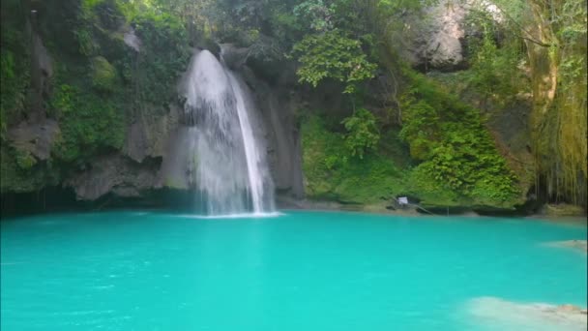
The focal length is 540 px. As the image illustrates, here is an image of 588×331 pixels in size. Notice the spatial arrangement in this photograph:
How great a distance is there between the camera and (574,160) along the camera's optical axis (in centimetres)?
952

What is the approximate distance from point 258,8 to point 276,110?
3247 millimetres

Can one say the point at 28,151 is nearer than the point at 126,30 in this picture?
Yes

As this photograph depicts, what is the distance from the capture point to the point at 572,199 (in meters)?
14.5

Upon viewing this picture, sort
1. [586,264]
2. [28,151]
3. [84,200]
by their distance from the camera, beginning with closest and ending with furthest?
[586,264] → [28,151] → [84,200]

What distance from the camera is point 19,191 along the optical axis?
486 inches

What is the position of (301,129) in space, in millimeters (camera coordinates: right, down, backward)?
(228, -1140, -16906)

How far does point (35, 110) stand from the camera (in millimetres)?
12742

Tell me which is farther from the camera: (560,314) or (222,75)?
(222,75)

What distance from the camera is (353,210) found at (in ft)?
51.6

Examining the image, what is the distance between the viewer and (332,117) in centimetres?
1695

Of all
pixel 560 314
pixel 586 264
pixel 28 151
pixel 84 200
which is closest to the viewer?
pixel 560 314

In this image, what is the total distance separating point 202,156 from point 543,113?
30.2 feet

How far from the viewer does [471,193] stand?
48.6 feet

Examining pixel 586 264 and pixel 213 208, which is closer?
pixel 586 264

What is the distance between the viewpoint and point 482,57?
1619cm

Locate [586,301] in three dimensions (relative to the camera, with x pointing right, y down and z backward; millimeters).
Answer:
(3330, 1546, -6121)

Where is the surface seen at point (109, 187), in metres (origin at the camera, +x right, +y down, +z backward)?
(-4.95, 0.58, -14.45)

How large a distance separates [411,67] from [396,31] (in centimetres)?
127

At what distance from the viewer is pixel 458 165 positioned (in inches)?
592

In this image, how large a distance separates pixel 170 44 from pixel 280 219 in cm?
618

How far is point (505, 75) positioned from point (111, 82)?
11.1 m

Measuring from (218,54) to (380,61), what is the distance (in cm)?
516
